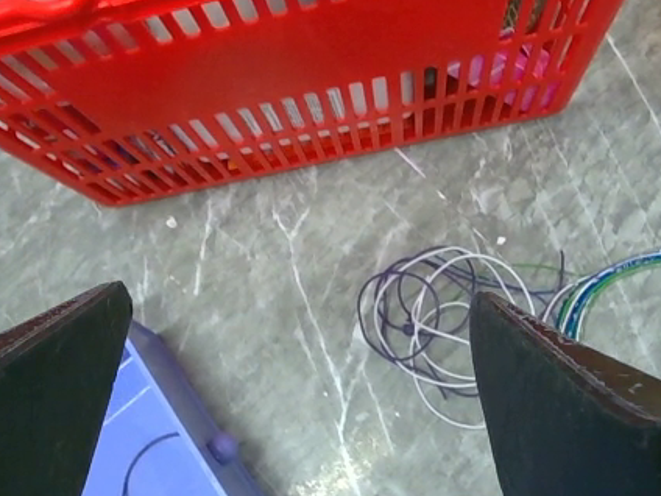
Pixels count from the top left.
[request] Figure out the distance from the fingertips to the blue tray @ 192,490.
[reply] 12.1 inches
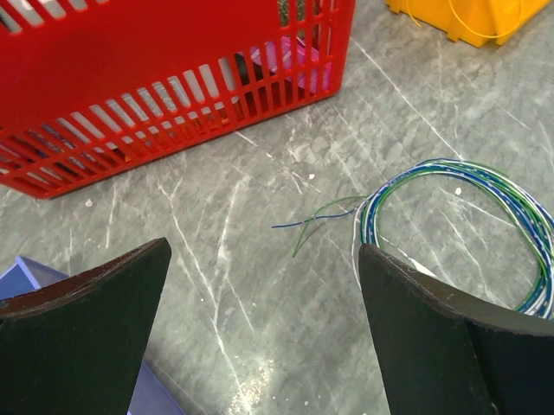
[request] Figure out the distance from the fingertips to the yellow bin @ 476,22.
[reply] 15.5 inches
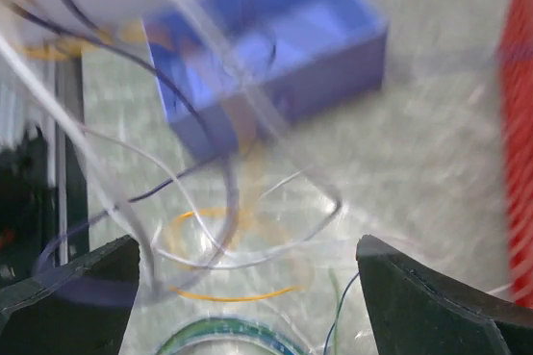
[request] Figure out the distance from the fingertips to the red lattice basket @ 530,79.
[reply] 9.7 inches
